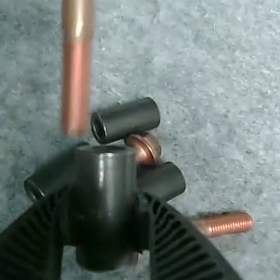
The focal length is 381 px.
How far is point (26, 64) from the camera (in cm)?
21.1
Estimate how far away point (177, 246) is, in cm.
9.8
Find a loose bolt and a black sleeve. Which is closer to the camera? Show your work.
Loose bolt: at (219, 223), depth ≈ 18.1 cm
Black sleeve: at (102, 174), depth ≈ 11.2 cm
Compare the depths: 11.2 < 18.1
Answer: black sleeve
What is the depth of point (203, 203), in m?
0.192
